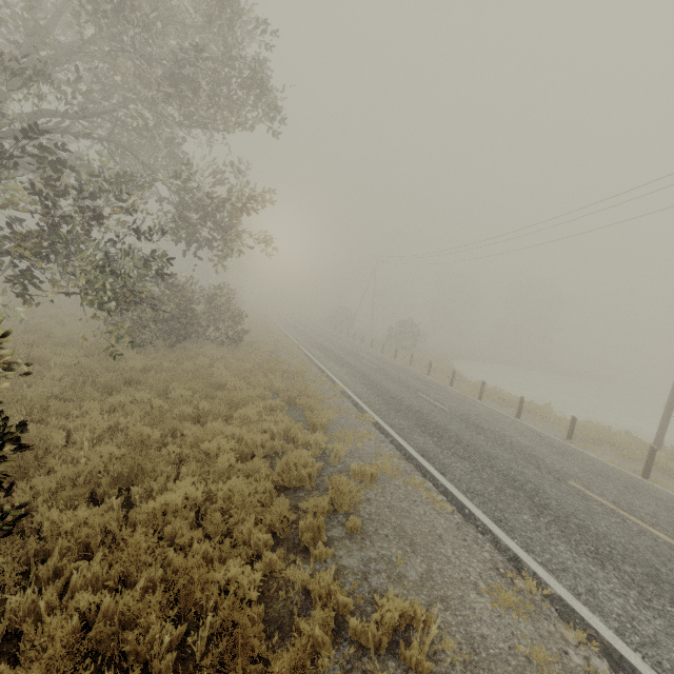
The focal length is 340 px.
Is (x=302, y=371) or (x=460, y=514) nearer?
(x=460, y=514)

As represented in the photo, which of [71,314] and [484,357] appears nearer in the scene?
[71,314]

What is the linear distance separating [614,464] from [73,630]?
45.7 feet

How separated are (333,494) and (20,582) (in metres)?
4.19

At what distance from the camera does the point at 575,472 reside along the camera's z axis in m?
9.30

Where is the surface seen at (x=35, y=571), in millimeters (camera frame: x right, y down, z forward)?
(-3454, 2682, 3857)

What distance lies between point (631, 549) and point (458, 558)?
343 cm

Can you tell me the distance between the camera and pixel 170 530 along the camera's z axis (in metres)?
4.79

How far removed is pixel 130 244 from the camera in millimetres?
7914

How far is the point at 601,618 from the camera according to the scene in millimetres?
4477

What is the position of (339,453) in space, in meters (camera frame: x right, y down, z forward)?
(0.06, 2.67, 7.72)

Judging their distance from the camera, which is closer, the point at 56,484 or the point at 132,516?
the point at 132,516

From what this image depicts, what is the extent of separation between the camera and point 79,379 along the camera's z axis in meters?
9.76

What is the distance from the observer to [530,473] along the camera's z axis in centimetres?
863

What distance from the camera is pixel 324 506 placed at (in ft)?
18.2

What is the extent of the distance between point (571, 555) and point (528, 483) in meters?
2.44

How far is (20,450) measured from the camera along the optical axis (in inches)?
132

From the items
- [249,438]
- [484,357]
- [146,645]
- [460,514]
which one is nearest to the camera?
[146,645]

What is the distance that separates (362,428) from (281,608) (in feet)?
21.5

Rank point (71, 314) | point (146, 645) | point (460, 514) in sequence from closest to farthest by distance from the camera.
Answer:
point (146, 645) < point (460, 514) < point (71, 314)

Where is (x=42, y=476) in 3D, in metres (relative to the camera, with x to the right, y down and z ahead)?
(-4.65, 2.21, 5.33)

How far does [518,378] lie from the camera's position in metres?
34.6
